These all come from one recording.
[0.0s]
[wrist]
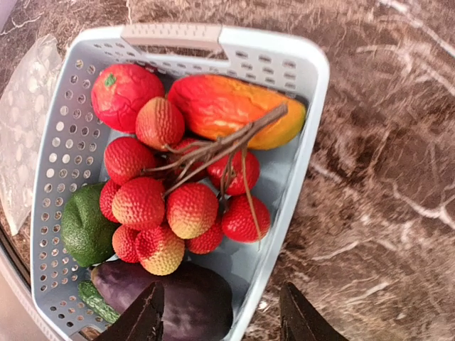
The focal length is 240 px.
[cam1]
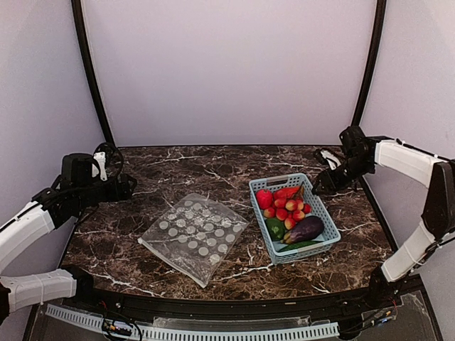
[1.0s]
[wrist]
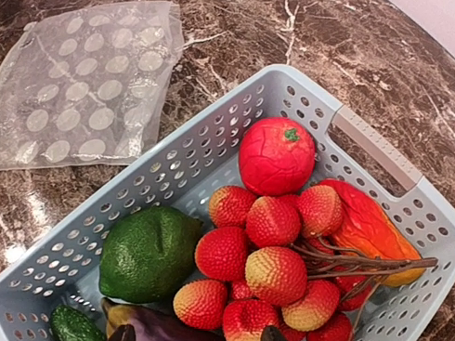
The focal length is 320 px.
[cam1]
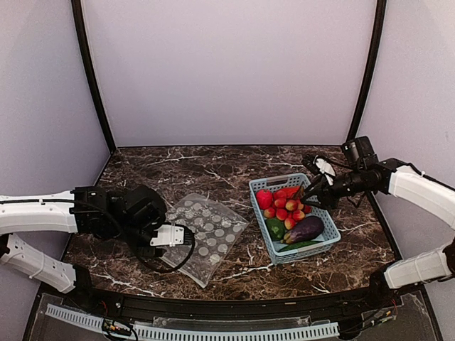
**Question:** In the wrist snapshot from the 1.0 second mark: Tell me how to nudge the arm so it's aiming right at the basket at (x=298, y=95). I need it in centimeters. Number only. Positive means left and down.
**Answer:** -7.9, -4.5

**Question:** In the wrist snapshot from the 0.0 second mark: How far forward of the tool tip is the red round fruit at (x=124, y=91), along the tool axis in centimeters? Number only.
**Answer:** 12.4

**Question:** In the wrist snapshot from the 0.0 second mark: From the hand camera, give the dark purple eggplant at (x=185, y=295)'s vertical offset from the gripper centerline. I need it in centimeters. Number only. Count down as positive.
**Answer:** 6.2

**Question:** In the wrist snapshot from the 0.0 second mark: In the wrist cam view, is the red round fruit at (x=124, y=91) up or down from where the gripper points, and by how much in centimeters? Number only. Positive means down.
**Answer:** -6.8

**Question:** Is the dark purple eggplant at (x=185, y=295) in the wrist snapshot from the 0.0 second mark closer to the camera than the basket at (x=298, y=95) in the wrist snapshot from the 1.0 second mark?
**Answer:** yes

